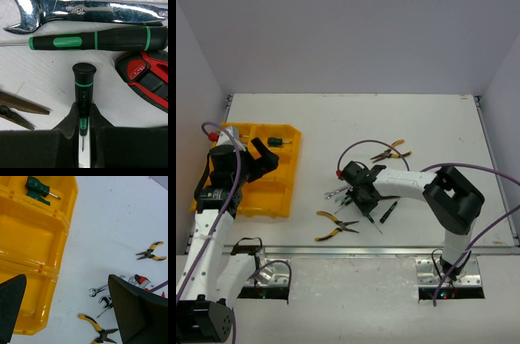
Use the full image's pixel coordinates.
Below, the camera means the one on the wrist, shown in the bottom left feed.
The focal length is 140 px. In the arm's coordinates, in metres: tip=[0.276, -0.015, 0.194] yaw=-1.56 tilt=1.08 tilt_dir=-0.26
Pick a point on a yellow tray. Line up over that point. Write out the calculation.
Yellow tray: pixel (61, 243)
Going straight down, the gripper lands at: (33, 278)
Gap right in the image: about 0.054 m
Gap up in the image: about 0.083 m
Image right, in the arm's axes = (cos(yaw), sin(yaw)) = (cos(-1.56), sin(-1.56)) = (0.011, -1.000)
Image up, in the arm's axes = (-sin(yaw), cos(yaw)) = (1.000, 0.011)
Move = gap right * image right + gap up * image up = 0.054 * (0.011, -1.000) + 0.083 * (1.000, 0.011) = (0.084, -0.053) m
Target = tip + move = (0.276, -0.015) + (0.084, -0.053) = (0.360, -0.068) m
Distance to move = sqrt(0.084^2 + (-0.053)^2) = 0.099 m
Lined up already (within 0.02 m)? 0.099 >= 0.02, so no
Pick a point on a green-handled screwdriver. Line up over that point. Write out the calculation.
Green-handled screwdriver: pixel (38, 188)
Going straight down, the gripper lands at: (33, 278)
Gap right in the image: about -0.003 m
Gap up in the image: about 0.215 m
Image right, in the arm's axes = (cos(yaw), sin(yaw)) = (cos(-1.56), sin(-1.56)) = (0.011, -1.000)
Image up, in the arm's axes = (-sin(yaw), cos(yaw)) = (1.000, 0.011)
Move = gap right * image right + gap up * image up = -0.003 * (0.011, -1.000) + 0.215 * (1.000, 0.011) = (0.215, 0.005) m
Target = tip + move = (0.276, -0.015) + (0.215, 0.005) = (0.491, -0.010) m
Distance to move = sqrt(0.215^2 + 0.005^2) = 0.215 m
Lined up already (within 0.02 m)? 0.215 >= 0.02, so no
